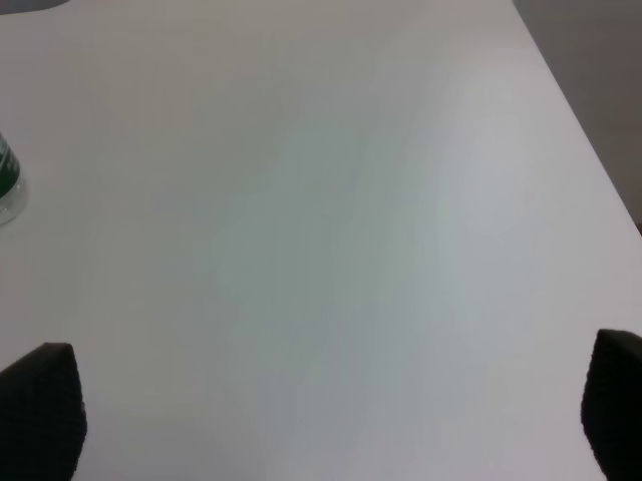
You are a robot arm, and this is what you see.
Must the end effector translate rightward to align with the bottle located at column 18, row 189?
No
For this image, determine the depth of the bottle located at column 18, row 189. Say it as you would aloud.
Forty-one centimetres
